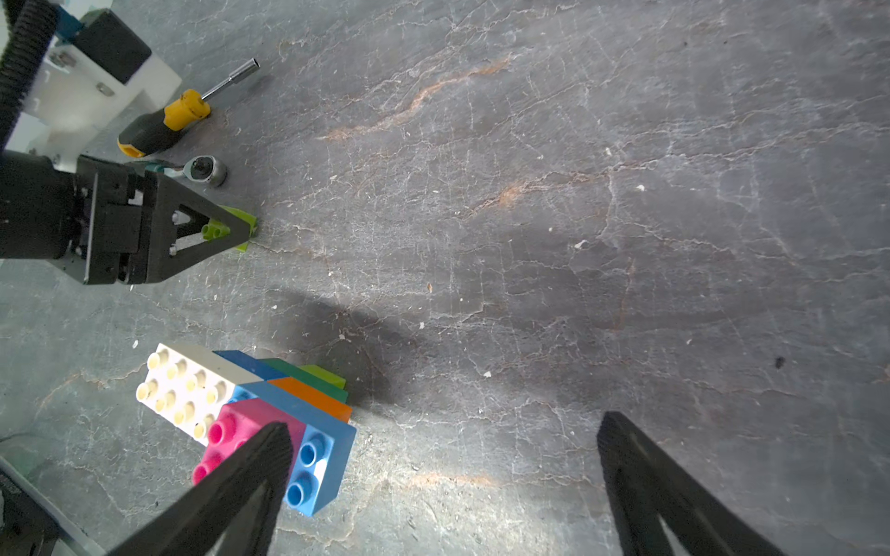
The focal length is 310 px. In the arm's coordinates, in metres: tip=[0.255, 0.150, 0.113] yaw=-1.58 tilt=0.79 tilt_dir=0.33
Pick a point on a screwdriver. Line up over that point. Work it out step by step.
Screwdriver: at (164, 121)
Going straight down, the gripper lands at: (493, 406)
Offset right in the picture ~ -0.339 m
Offset up in the picture ~ 0.256 m
Picture right, in the arm's axes = (cos(yaw), sin(yaw)) = (cos(-1.58), sin(-1.58)) = (-0.009, -1.000)
Picture up, in the arm's axes = (-sin(yaw), cos(yaw)) = (1.000, -0.009)
Move = offset right * picture right + offset up * picture up = -0.339 * (-0.009, -1.000) + 0.256 * (1.000, -0.009) = (0.259, 0.337) m
Goal = tip + move = (0.255, 0.150) + (0.259, 0.337) = (0.514, 0.487) m
Distance to move = sqrt(0.259**2 + 0.337**2) = 0.425 m
Lined up to begin with (within 0.02 m)? 0.425 >= 0.02, so no
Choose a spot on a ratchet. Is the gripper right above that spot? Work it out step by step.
Ratchet: at (207, 168)
Going straight down, the gripper lands at: (493, 406)
Offset right in the picture ~ -0.268 m
Offset up in the picture ~ 0.192 m
Picture right, in the arm's axes = (cos(yaw), sin(yaw)) = (cos(-1.58), sin(-1.58)) = (-0.009, -1.000)
Picture up, in the arm's axes = (-sin(yaw), cos(yaw)) = (1.000, -0.009)
Move = offset right * picture right + offset up * picture up = -0.268 * (-0.009, -1.000) + 0.192 * (1.000, -0.009) = (0.194, 0.266) m
Goal = tip + move = (0.255, 0.150) + (0.194, 0.266) = (0.449, 0.416) m
Distance to move = sqrt(0.194**2 + 0.266**2) = 0.329 m
Lined up (within 0.02 m)? 0.329 >= 0.02, so no
